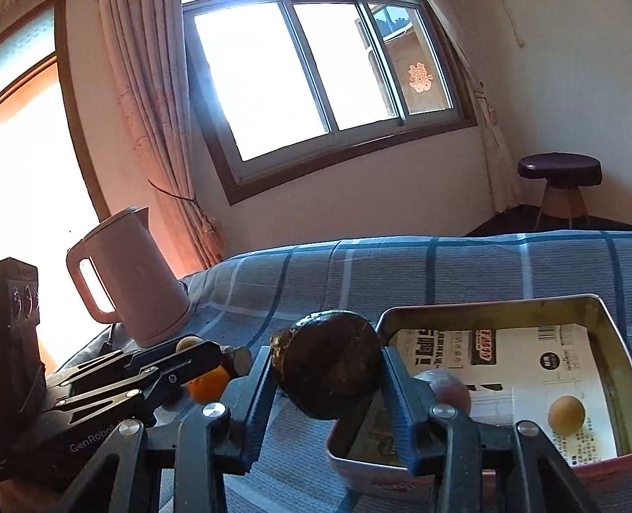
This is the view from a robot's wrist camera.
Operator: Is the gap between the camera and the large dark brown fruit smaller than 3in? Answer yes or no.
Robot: No.
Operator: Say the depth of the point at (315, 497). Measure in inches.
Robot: Around 5.9in.
